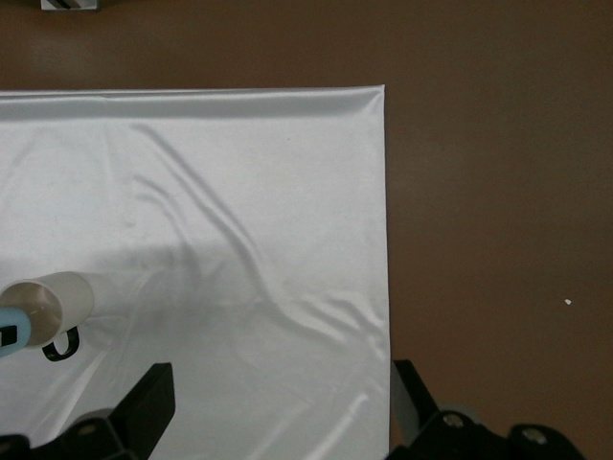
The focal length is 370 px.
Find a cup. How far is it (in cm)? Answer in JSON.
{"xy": [56, 301], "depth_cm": 48.6}
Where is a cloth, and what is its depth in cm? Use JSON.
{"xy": [217, 216], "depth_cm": 57.4}
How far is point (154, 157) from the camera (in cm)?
56.5
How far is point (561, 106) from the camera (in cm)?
58.2
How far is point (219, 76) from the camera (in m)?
0.562
